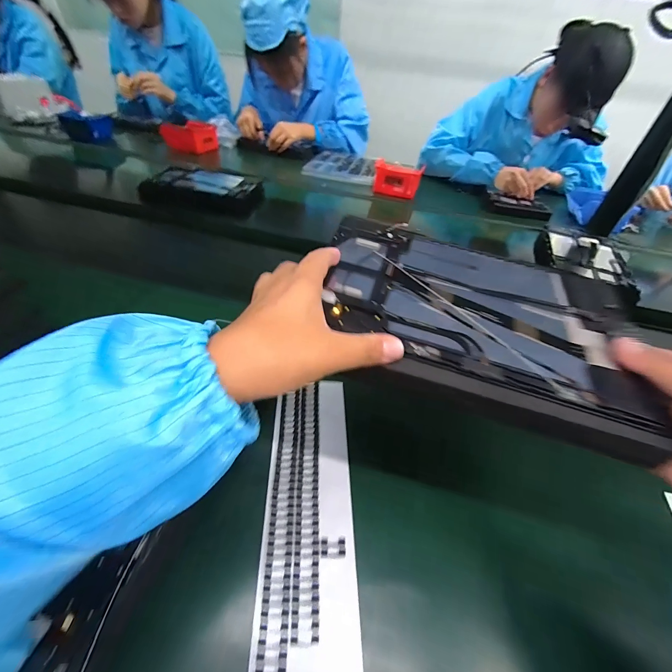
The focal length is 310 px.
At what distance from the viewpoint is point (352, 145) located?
1113 millimetres

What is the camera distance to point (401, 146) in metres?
1.720

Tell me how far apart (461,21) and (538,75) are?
71.5 cm

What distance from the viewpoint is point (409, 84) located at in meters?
1.554

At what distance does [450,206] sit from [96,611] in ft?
3.731

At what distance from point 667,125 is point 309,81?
38.34 inches

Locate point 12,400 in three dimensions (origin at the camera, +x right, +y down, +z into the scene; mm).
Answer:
(-117, 23, 114)

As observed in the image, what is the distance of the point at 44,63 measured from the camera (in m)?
1.265

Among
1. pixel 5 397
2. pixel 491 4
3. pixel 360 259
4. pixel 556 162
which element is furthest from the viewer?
pixel 491 4

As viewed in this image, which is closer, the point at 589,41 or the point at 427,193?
the point at 589,41

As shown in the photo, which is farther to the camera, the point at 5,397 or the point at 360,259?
the point at 360,259

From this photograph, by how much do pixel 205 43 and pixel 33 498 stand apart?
1535mm

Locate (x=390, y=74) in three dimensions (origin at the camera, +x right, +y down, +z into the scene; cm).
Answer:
(27.5, -131.3, 158.1)

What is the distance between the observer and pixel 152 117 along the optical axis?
122.6 cm

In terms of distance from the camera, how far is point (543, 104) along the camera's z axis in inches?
33.03

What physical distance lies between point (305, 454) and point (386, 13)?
1935 millimetres

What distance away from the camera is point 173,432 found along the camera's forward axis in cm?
12.4

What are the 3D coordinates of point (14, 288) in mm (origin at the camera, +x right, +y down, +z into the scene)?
(-1372, -201, 1343)

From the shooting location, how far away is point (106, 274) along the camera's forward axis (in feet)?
5.632

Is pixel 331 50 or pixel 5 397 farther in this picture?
pixel 331 50

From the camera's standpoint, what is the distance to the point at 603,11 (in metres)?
1.115

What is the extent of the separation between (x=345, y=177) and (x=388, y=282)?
0.793 metres

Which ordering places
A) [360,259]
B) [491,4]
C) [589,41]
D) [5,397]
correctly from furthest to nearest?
1. [491,4]
2. [589,41]
3. [360,259]
4. [5,397]
